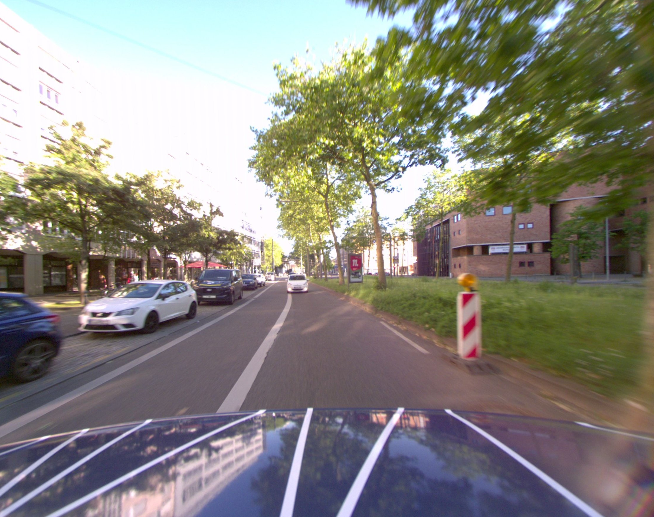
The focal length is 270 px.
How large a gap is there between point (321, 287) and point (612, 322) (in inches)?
838

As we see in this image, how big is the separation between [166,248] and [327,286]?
13322 mm

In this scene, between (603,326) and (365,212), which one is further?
(365,212)

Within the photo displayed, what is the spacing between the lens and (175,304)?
8220 mm

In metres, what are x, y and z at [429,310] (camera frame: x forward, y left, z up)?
(7.52, -2.80, -1.45)

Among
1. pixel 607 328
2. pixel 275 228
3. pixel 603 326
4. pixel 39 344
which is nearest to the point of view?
pixel 39 344

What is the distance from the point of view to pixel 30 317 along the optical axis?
12.9ft

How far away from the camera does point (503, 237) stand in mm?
49964

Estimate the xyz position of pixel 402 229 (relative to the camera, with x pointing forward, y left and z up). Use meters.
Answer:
(42.47, -11.31, 4.38)

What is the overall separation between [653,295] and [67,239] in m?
27.0

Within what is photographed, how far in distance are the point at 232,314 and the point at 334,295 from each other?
8.04m

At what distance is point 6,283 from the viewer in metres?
19.5

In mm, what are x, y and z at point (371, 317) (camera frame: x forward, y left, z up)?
(9542, -1529, -2093)

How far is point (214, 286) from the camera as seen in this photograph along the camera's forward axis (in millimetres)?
12906

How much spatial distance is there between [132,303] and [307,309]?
6588mm

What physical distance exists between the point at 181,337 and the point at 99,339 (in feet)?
6.87

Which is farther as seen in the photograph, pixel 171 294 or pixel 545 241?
pixel 545 241

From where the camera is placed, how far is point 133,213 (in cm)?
1473

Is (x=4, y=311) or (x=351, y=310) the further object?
(x=351, y=310)

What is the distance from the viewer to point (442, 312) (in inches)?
289

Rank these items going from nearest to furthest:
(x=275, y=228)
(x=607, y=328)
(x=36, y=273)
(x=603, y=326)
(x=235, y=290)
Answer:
(x=607, y=328) → (x=603, y=326) → (x=235, y=290) → (x=36, y=273) → (x=275, y=228)

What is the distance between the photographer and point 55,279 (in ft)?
75.9

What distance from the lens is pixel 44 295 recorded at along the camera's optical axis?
19808 mm
